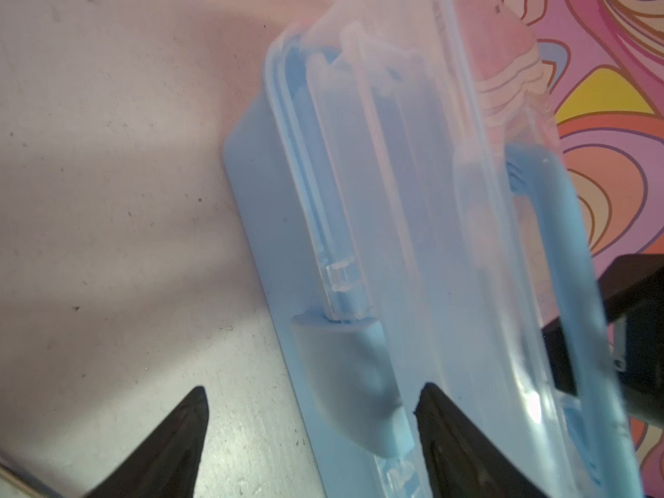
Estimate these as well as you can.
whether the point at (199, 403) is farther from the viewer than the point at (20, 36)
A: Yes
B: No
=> B
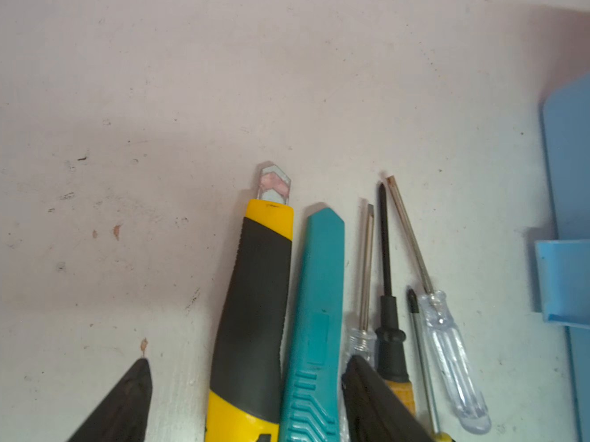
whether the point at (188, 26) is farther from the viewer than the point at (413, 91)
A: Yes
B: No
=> B
